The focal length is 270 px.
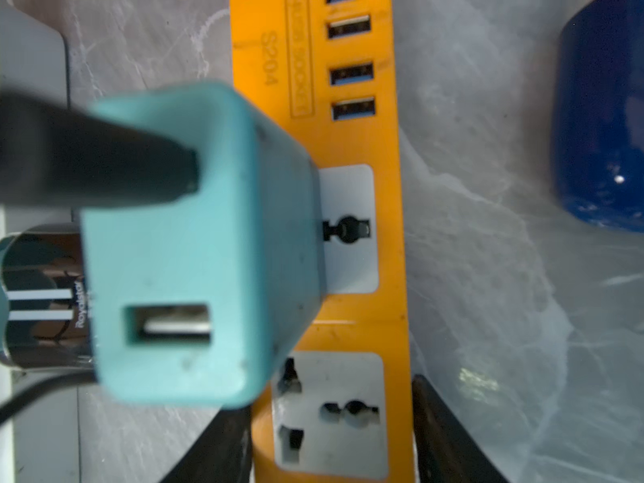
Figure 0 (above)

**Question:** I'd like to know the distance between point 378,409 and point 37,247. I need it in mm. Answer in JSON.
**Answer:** {"value_mm": 133}

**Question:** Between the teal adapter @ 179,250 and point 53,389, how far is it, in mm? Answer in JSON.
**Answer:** {"value_mm": 160}

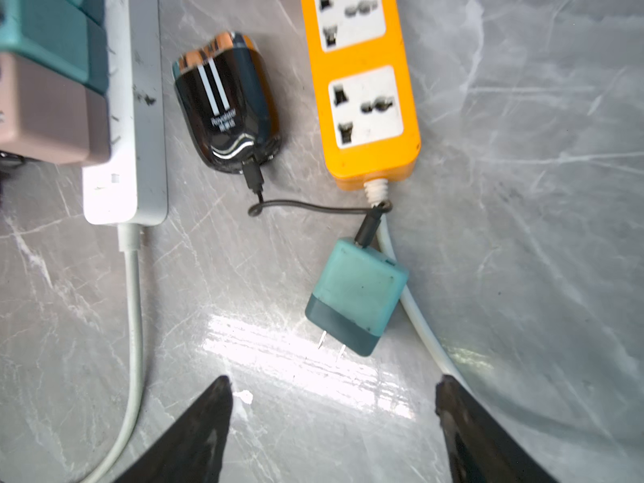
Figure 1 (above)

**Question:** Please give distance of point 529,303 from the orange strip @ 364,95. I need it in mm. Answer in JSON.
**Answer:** {"value_mm": 138}

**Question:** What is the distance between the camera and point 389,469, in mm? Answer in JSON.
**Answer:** {"value_mm": 160}

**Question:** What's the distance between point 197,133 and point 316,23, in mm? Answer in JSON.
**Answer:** {"value_mm": 87}

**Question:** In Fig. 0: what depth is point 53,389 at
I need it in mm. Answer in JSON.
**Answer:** {"value_mm": 135}

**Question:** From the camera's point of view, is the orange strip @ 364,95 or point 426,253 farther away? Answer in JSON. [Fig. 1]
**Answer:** {"value": "point 426,253"}

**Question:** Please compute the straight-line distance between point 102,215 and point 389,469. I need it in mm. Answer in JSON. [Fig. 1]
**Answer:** {"value_mm": 227}

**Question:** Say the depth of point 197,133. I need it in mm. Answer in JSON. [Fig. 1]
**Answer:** {"value_mm": 158}

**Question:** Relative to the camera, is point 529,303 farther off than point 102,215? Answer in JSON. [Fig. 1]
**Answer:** {"value": false}

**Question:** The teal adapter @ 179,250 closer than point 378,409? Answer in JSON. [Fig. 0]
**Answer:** {"value": true}

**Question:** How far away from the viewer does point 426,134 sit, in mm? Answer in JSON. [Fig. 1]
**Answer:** {"value_mm": 159}

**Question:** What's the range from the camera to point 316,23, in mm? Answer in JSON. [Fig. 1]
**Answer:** {"value_mm": 143}

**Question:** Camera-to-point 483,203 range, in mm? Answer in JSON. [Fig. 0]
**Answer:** {"value_mm": 96}

